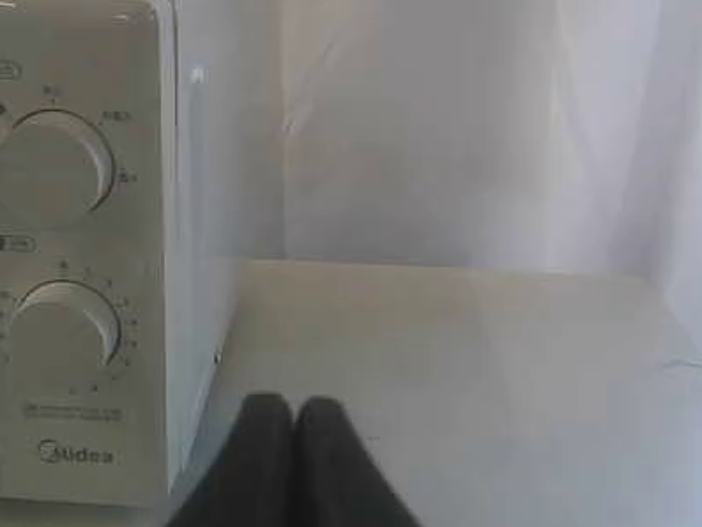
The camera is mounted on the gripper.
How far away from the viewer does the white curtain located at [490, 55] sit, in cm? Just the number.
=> 57.3
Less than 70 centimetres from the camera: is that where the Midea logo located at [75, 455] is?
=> Yes.
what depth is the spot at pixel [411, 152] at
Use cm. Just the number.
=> 60.3
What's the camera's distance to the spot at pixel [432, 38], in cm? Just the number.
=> 57.0
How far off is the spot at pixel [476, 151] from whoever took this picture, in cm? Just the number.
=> 60.1
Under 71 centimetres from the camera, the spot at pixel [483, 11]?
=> Yes.
